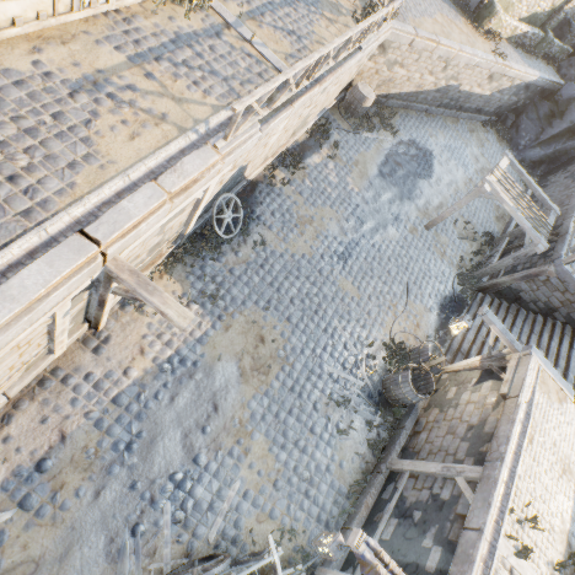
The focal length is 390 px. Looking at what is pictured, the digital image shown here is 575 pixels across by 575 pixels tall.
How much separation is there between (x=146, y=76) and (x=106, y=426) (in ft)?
21.9

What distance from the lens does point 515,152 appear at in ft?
73.3

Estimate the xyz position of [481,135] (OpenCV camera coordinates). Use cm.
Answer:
(1105, -867, 2125)

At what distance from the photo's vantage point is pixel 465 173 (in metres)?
18.6

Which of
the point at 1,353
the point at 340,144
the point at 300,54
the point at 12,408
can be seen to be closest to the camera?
the point at 1,353

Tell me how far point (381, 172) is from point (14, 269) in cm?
1321

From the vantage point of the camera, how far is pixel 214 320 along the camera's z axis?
9.70m

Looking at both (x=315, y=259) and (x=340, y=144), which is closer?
(x=315, y=259)

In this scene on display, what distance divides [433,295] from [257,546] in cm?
942

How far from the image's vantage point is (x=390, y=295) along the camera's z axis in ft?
42.0

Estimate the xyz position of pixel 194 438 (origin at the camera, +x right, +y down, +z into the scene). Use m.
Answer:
(-1.89, 3.10, 8.49)

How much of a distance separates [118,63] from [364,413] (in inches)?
380

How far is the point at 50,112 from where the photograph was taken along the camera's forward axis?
20.5 feet

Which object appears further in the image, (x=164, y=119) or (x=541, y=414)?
(x=541, y=414)

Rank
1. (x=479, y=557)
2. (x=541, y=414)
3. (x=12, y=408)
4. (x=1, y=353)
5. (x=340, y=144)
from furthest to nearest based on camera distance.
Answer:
(x=340, y=144) > (x=541, y=414) > (x=12, y=408) > (x=479, y=557) > (x=1, y=353)

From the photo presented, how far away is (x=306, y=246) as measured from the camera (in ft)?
39.3

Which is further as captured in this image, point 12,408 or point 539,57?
point 539,57

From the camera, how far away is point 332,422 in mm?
10053

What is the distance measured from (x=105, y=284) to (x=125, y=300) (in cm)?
245

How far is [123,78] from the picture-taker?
7.14 metres

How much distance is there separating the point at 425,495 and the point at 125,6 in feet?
39.0

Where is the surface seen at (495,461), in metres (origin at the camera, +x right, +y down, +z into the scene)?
(4.16, 3.44, 7.73)

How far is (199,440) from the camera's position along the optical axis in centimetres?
852
